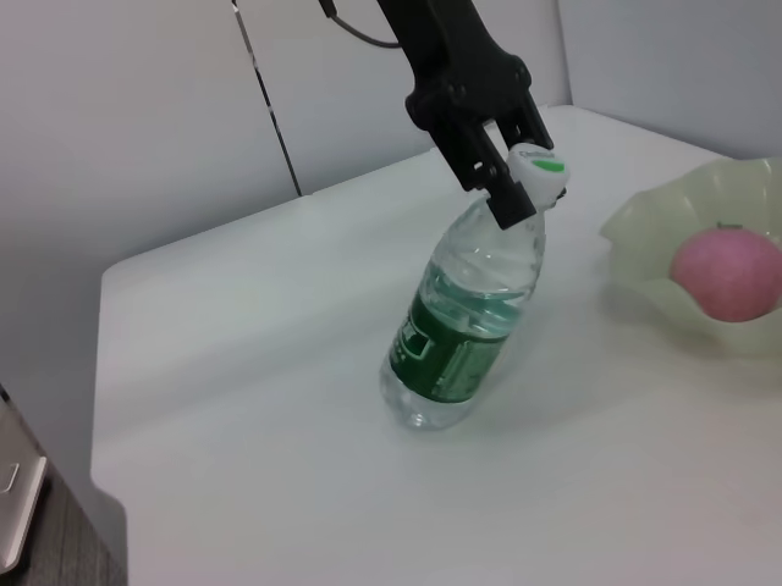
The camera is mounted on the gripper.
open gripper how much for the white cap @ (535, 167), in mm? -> 35 millimeters
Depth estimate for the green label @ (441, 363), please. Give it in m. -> 0.42 meters
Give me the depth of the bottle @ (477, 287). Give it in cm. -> 40 centimeters
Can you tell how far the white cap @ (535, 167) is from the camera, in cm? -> 38 centimeters
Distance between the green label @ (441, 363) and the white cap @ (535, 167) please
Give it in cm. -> 12 centimeters
